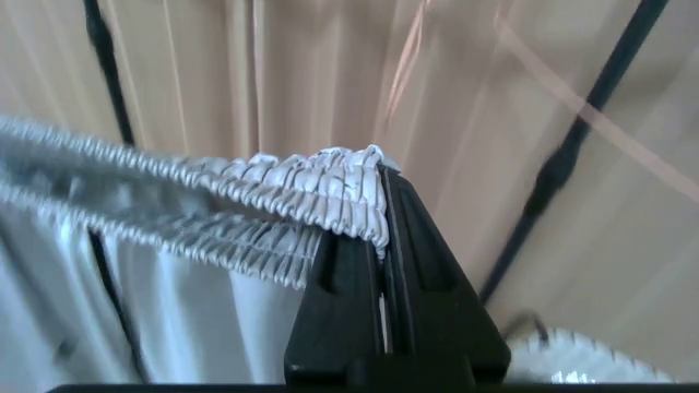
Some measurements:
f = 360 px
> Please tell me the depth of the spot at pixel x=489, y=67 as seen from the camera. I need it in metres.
0.656 m
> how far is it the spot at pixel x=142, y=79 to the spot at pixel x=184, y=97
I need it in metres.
0.110 m
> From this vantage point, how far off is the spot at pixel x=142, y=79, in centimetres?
84.3 cm
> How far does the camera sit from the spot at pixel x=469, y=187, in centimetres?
82.8 cm
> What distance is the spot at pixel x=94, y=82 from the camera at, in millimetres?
890 mm
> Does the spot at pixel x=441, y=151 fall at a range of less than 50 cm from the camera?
no
